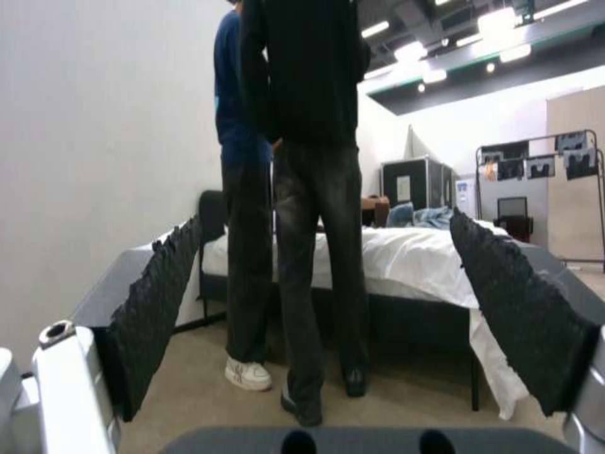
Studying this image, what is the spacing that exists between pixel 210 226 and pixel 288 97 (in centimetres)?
154.6

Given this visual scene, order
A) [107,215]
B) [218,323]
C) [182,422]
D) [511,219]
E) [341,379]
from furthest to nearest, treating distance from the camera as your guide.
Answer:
[511,219] → [218,323] → [107,215] → [341,379] → [182,422]

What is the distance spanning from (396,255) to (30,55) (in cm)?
211.0

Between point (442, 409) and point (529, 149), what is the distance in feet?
13.93

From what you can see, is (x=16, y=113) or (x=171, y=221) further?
(x=171, y=221)

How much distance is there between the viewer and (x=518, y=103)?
213.63 inches

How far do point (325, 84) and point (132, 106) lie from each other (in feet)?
5.17

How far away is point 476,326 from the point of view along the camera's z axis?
4.008 ft

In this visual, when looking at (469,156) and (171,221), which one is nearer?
(171,221)

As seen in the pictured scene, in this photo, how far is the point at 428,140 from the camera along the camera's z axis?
6.23 m

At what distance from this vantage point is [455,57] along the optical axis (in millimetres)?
6833

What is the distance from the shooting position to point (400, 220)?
1.85m

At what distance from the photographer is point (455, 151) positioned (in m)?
5.92

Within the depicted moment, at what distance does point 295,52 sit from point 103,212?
1.54 meters

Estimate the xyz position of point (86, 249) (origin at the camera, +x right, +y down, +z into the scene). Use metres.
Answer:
(-1.333, 0.099, 1.882)

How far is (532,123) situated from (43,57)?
21.320 ft

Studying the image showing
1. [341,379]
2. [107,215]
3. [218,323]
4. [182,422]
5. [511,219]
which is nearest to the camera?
[182,422]

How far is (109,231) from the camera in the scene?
1.99m

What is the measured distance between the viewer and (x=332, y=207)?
4.115ft

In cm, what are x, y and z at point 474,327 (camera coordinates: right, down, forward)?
(68.6, 30.0, 122.7)

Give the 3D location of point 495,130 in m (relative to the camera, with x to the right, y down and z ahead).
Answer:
(3.511, -1.338, 5.577)

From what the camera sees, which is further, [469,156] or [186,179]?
[469,156]

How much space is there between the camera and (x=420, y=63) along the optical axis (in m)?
7.23
